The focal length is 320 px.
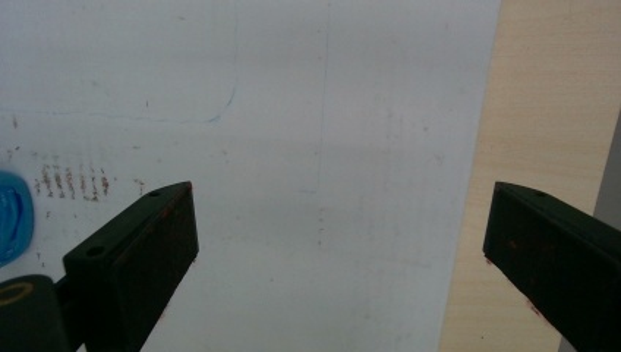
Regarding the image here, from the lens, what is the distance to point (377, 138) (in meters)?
0.27

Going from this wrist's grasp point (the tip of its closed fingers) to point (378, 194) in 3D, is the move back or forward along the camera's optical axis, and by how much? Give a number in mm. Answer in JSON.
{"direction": "forward", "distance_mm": 162}

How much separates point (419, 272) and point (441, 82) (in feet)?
0.54

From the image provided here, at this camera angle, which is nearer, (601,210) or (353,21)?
(353,21)

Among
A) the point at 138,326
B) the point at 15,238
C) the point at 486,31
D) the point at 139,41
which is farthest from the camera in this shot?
the point at 15,238

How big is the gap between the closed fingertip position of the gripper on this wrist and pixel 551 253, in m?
0.06

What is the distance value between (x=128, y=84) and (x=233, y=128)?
3.92 inches

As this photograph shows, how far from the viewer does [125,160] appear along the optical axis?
289 mm

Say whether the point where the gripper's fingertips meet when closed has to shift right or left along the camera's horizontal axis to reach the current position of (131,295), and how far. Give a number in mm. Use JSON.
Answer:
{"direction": "left", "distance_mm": 44}

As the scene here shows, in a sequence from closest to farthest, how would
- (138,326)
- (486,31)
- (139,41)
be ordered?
(138,326) < (486,31) < (139,41)

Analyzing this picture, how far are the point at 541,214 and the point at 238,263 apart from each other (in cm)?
26.7

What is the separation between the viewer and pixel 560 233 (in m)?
0.07

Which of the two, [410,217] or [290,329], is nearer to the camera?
[410,217]

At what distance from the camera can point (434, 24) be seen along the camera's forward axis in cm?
24.4

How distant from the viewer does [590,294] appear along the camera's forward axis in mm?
63

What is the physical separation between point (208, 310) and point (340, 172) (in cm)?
18.9

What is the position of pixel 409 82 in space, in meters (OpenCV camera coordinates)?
(0.079, -0.074, 0.254)

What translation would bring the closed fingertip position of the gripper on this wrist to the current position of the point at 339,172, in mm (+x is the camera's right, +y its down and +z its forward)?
(16, -10, 161)

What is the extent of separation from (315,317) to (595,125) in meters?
0.29

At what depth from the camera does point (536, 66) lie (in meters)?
0.26

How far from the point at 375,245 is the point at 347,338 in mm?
99

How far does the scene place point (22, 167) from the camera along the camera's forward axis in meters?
0.30

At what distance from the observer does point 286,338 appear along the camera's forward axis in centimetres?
31.2

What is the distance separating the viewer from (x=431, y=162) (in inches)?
10.44

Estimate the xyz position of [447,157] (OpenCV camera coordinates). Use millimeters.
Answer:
(114, -15, 263)

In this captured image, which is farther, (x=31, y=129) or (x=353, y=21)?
(x=31, y=129)

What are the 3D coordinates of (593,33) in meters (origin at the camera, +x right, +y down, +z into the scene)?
(0.223, -0.112, 0.249)
